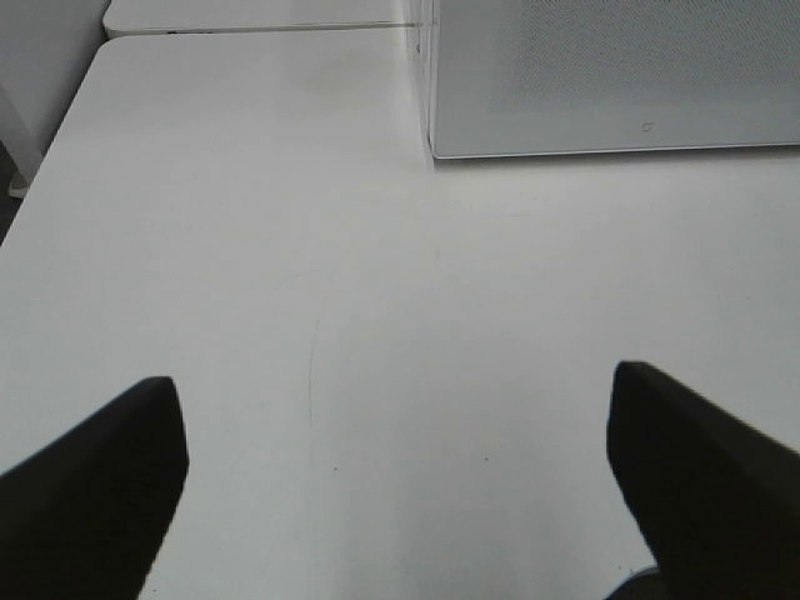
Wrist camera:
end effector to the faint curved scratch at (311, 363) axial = 264 millimeters
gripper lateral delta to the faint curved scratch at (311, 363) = 54 millimeters to the left
